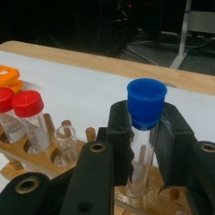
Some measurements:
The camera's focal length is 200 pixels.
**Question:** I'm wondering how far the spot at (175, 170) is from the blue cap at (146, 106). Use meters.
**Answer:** 0.031m.

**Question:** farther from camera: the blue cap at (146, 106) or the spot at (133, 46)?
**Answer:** The spot at (133, 46).

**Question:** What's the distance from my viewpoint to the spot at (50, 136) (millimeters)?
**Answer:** 179mm.

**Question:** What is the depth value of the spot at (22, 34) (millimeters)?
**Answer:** 1570mm.

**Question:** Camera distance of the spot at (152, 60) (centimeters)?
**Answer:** 170.1cm.

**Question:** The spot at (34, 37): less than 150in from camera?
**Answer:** Yes.

